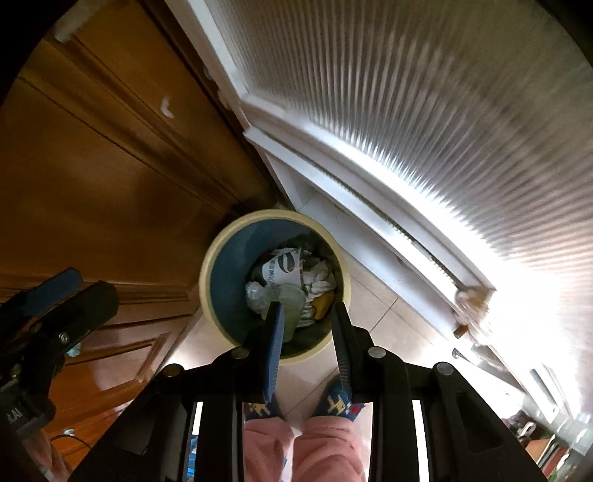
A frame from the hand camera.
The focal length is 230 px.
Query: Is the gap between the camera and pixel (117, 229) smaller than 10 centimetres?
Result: No.
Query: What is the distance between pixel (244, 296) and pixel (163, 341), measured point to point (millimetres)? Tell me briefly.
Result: distance from pixel (244, 296) to pixel (163, 341) is roughly 272 millimetres
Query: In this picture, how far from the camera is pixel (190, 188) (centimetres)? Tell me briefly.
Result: Pixel (190, 188) has a depth from the camera of 27.7 centimetres.
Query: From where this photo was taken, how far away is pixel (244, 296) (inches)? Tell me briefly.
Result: Along the camera's viewing axis, pixel (244, 296) is 20.2 inches out.
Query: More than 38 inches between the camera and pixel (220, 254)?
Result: No.
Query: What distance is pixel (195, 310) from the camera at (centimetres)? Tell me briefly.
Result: Pixel (195, 310) appears at a camera distance of 56.7 centimetres.
